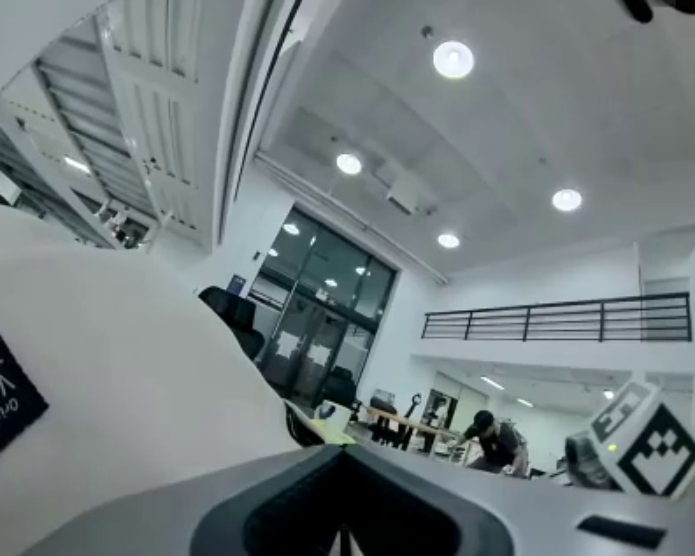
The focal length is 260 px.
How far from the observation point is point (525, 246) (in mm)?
5645

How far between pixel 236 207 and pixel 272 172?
119.6 cm

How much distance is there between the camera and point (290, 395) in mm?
5397

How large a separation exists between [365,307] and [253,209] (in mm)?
3590

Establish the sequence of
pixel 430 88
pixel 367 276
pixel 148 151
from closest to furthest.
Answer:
1. pixel 148 151
2. pixel 430 88
3. pixel 367 276

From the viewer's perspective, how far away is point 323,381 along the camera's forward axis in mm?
5810

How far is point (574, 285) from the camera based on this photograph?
13.756 ft

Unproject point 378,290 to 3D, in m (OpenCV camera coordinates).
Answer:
(0.815, 0.316, 6.950)

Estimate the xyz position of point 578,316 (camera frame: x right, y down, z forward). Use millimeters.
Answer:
(4164, 558, 3852)

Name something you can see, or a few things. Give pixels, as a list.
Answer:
- backpack [41,316]

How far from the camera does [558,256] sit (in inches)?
190.30

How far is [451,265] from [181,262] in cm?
678.9

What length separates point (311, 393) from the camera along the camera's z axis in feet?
18.39

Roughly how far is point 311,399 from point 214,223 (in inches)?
166.18

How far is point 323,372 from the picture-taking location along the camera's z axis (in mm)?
5860

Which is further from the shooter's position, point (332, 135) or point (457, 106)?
point (332, 135)

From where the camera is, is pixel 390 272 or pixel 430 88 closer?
pixel 430 88

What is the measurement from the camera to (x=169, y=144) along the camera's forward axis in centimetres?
268.2
